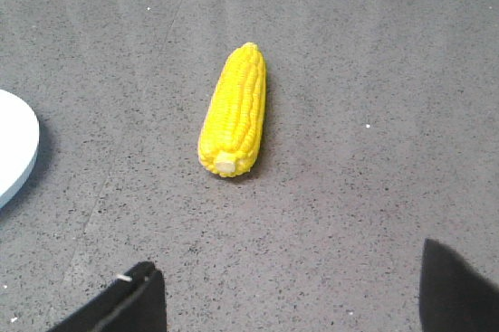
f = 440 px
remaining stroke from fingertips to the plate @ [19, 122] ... 28.6 centimeters
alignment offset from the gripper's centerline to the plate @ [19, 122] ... left: 24.1 centimeters / down: 3.0 centimeters
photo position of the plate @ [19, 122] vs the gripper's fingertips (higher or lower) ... higher
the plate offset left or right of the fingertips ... left: 24.1 centimeters
